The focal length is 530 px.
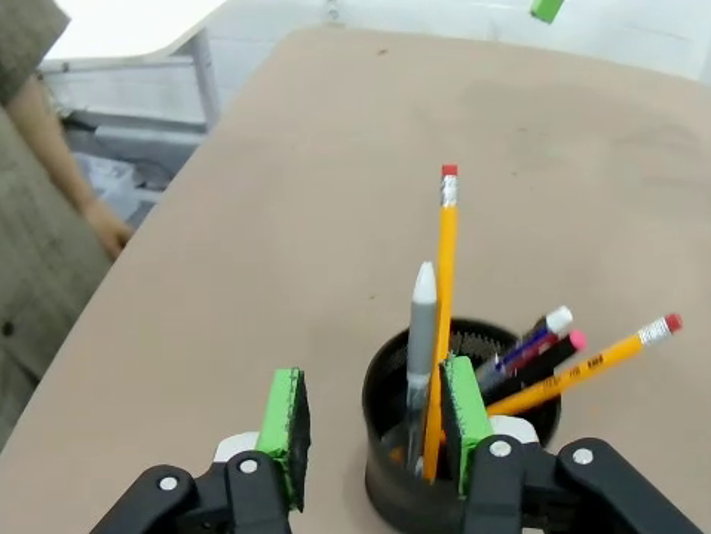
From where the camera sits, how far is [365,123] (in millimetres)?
510

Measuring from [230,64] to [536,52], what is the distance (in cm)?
132.6

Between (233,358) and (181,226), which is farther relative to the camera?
(181,226)

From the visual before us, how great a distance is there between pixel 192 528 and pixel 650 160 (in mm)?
529

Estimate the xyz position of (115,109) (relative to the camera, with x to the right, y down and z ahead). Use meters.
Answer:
(-1.008, -0.661, 2.027)

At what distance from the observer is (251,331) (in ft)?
1.14

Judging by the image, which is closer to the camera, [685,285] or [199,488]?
[199,488]

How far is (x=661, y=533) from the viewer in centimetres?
7.3

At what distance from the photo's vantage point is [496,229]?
41.0 centimetres

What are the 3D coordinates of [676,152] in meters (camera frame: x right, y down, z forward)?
(0.340, -0.122, 0.491)

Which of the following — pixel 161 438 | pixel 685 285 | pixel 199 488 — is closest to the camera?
pixel 199 488

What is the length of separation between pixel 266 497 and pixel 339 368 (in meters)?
0.23

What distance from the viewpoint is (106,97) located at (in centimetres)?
199.9

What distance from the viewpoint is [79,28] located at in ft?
2.53

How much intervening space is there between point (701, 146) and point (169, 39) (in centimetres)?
70.9

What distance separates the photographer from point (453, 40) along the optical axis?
2.154ft

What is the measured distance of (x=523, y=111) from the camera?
0.53m

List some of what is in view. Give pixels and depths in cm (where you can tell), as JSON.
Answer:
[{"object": "orange-yellow pencil", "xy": [446, 273]}, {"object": "silver-grey pen", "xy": [420, 335]}, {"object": "pen holder", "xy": [397, 490], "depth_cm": 22.3}]
